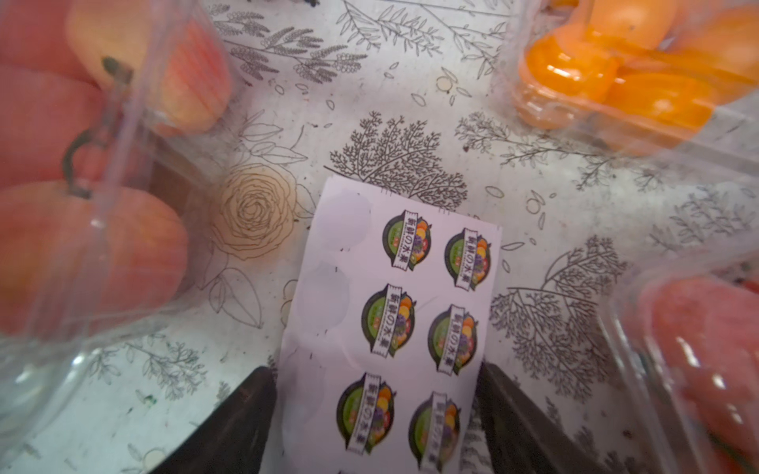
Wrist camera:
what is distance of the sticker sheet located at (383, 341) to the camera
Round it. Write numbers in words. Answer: ten centimetres
